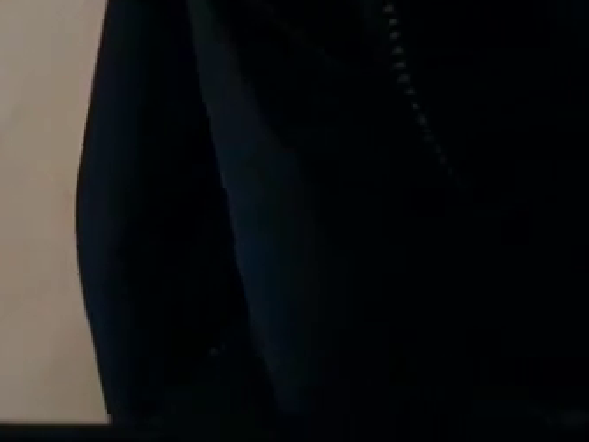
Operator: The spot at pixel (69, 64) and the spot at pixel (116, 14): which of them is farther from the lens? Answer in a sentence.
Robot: My answer is the spot at pixel (69, 64).
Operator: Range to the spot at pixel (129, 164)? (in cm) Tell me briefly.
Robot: Close to 15.0 centimeters.
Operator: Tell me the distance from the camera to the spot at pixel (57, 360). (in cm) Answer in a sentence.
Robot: It's about 19.8 centimeters away.
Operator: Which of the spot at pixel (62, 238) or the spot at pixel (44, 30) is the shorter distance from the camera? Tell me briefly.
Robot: Looks like the spot at pixel (62, 238).
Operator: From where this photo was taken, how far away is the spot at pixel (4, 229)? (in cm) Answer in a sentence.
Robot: It's roughly 21.8 centimeters from the lens.
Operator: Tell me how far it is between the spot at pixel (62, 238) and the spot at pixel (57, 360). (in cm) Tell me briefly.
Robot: Approximately 4.5 centimeters.
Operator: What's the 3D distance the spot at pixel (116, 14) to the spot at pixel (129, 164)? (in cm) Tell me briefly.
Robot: Around 3.9 centimeters, point to point.
